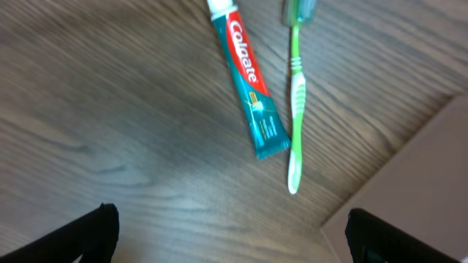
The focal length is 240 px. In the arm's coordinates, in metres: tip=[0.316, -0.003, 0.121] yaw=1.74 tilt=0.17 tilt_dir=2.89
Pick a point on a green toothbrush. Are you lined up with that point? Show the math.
Green toothbrush: at (295, 18)
Going straight down, the gripper lands at: (223, 127)
Gap right in the image ≈ 0.055 m
Gap up in the image ≈ 0.091 m
Image right, in the arm's axes = (cos(yaw), sin(yaw)) = (cos(1.74), sin(1.74)) = (-0.168, 0.986)
Image up, in the arm's axes = (-sin(yaw), cos(yaw)) = (-0.986, -0.168)
Move = gap right × image right + gap up × image up = 0.055 × (-0.168, 0.986) + 0.091 × (-0.986, -0.168) = (-0.099, 0.039) m
New position = tip + move = (0.316, -0.003) + (-0.099, 0.039) = (0.217, 0.036) m
Distance to move = √((-0.099)² + 0.039²) = 0.106 m
Lined up (within 0.02 m)? 0.106 ≥ 0.02, so no
